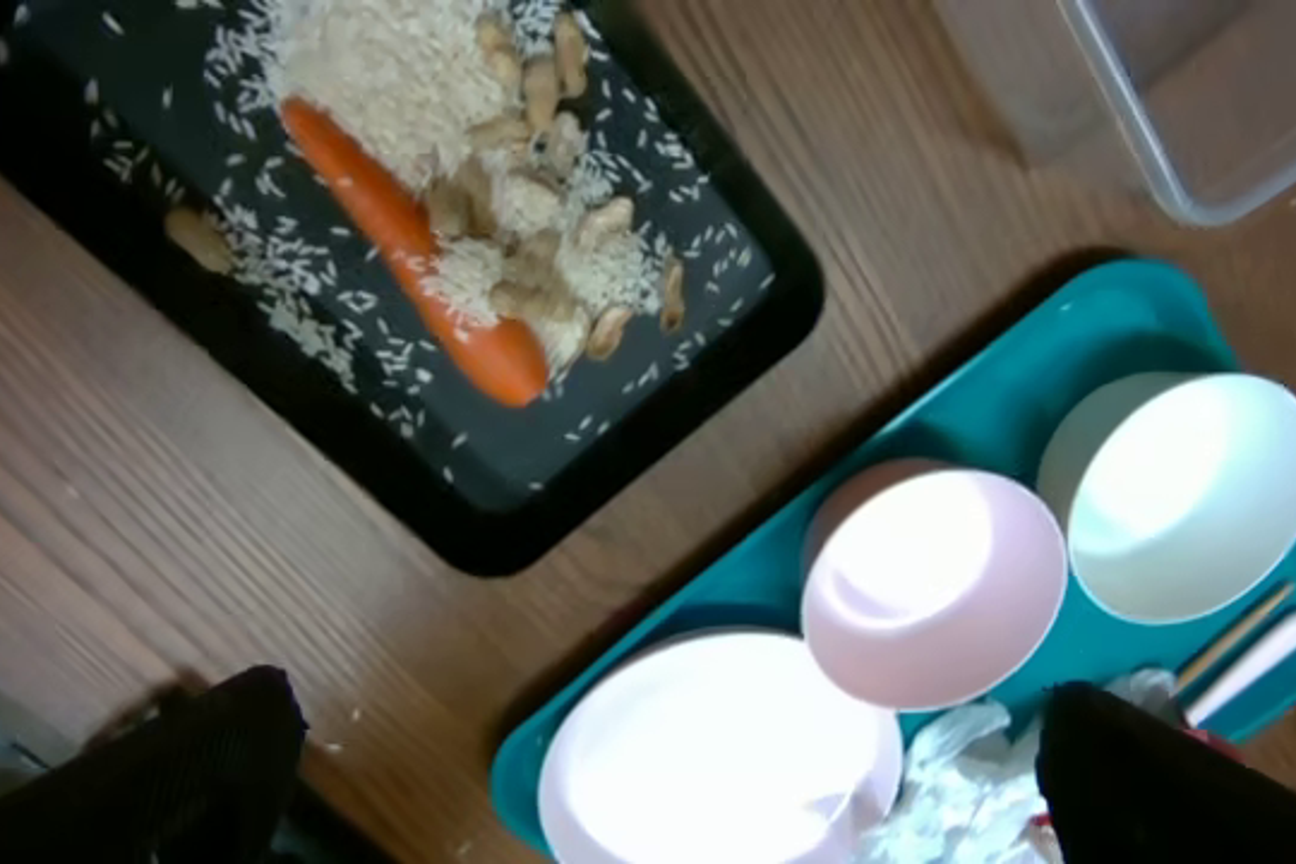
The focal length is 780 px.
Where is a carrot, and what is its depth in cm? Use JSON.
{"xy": [421, 241], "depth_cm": 28.0}
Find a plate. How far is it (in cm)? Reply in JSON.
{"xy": [718, 757], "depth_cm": 41.0}
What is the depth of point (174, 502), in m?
0.327
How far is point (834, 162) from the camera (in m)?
0.315
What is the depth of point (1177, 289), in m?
0.336
